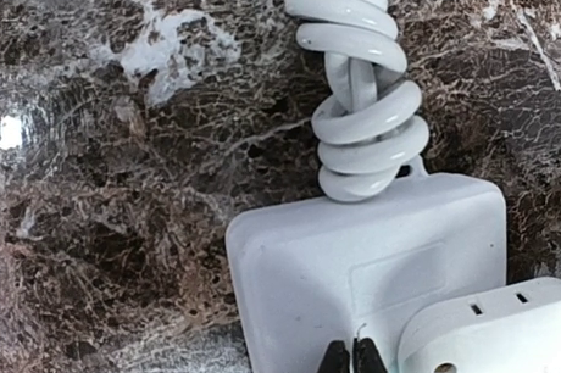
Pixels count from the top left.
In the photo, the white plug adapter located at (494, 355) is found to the right of the gripper.
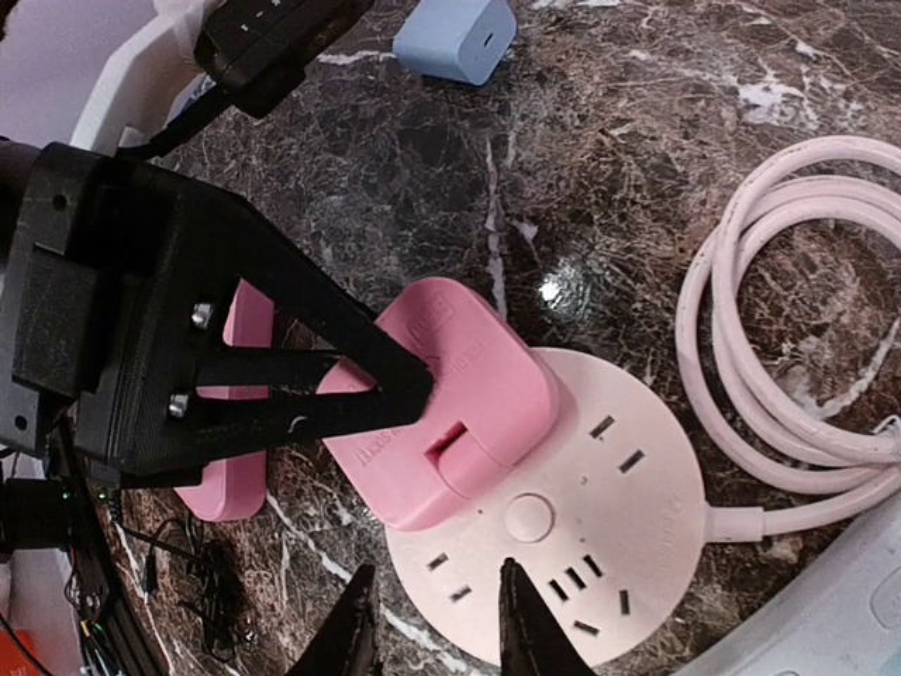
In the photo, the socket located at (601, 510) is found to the right of the gripper.
